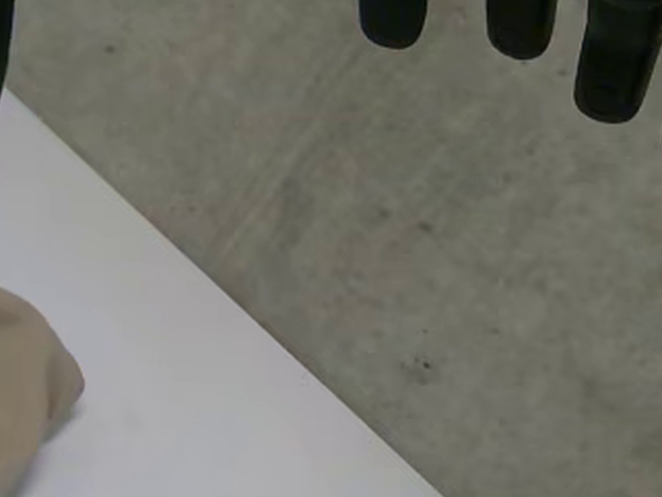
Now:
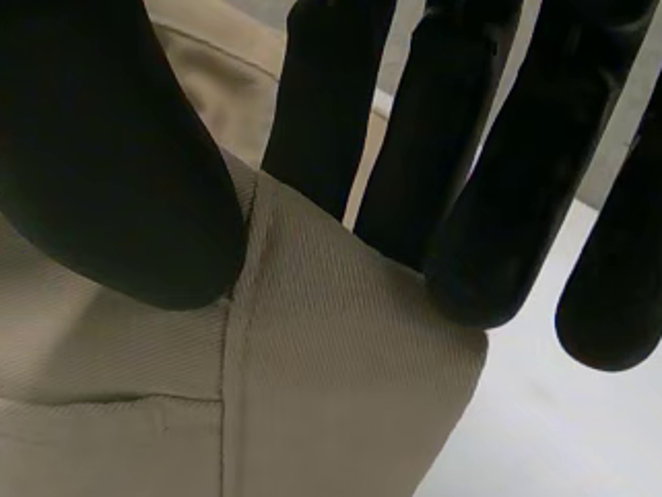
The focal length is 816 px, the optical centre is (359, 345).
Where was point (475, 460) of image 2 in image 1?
out of view
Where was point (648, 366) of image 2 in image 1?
out of view
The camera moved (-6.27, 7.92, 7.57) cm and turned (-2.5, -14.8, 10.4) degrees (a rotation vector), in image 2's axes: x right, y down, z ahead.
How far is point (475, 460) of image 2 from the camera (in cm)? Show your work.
In image 1: out of view, so can't triangulate
Depth by eye ≈ 28.3 cm
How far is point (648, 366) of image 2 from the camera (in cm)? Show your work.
In image 1: out of view, so can't triangulate
Depth by eye ≈ 42.0 cm
